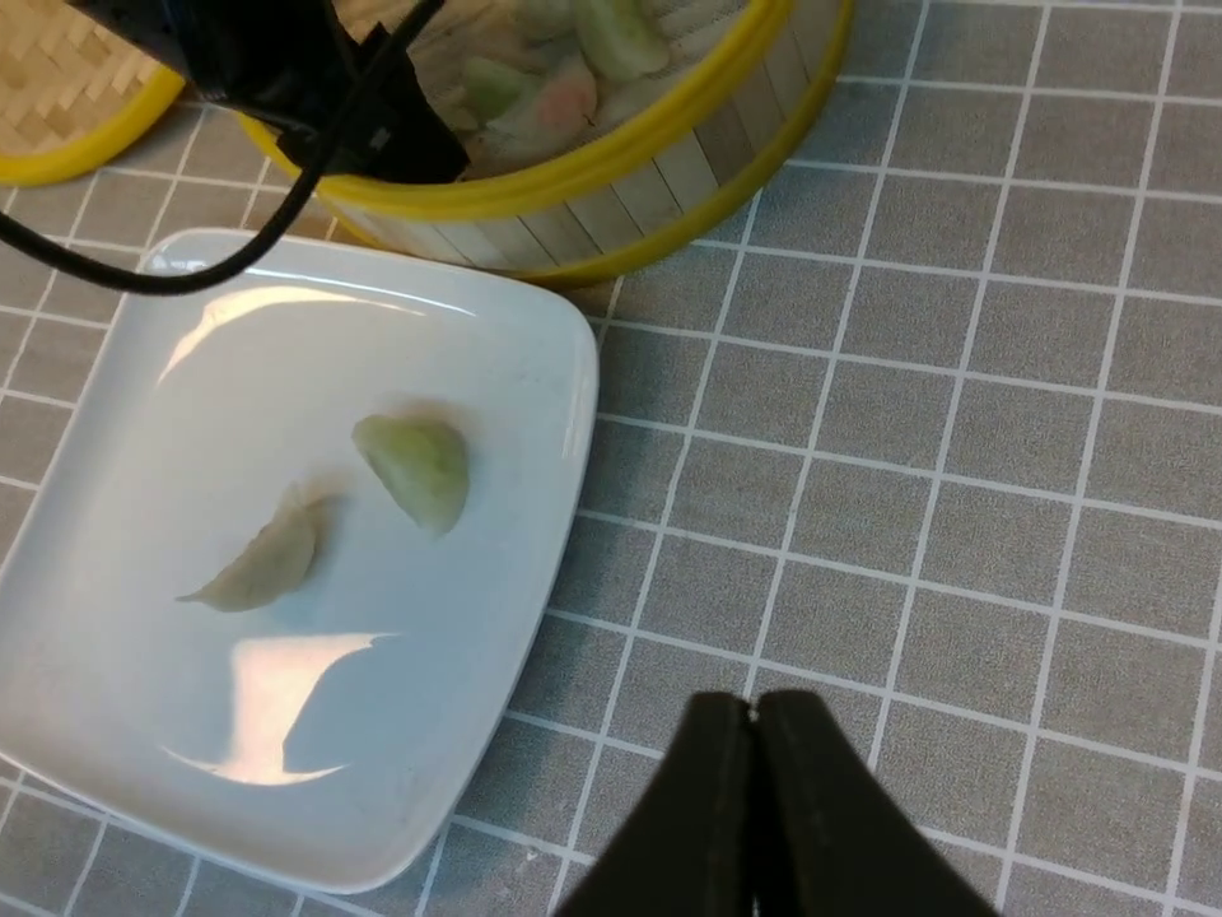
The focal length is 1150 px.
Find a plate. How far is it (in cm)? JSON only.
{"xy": [133, 611], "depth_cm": 47.4}
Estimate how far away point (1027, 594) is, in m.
0.384
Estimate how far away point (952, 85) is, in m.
0.451
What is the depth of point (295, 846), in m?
0.418
